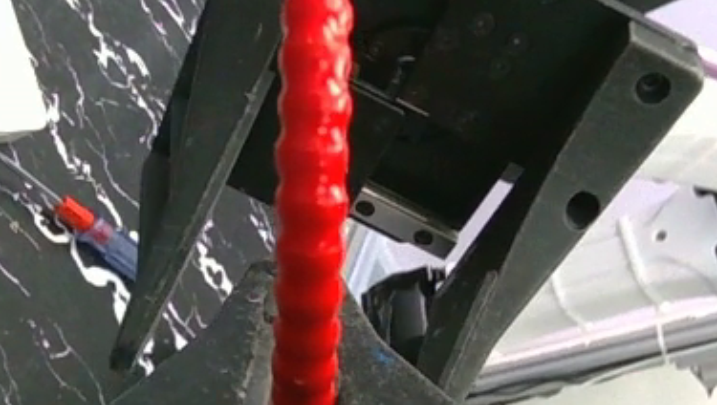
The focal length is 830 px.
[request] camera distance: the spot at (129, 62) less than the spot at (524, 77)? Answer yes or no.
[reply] No
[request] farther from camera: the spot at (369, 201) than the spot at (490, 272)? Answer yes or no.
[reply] Yes
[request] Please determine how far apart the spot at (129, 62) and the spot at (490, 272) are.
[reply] Just about 18.0 inches.
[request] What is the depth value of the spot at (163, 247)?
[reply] Depth: 7.2 inches.
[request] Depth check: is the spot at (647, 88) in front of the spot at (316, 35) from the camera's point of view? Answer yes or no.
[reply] No
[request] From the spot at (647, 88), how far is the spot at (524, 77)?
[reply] ~1.2 inches
